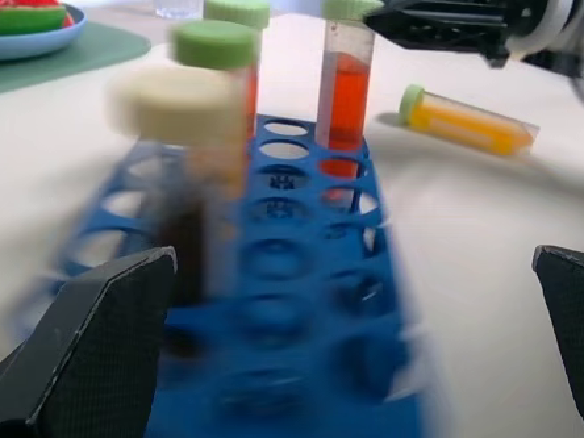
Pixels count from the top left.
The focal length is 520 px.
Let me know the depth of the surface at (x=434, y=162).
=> It's about 15.6 in away.
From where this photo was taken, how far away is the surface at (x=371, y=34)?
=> Roughly 10.7 in.
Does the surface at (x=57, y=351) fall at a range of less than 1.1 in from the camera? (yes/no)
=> no
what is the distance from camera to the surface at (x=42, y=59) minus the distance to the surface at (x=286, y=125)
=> It's 8.0 in farther away.
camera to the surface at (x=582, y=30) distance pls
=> Around 12.4 in.
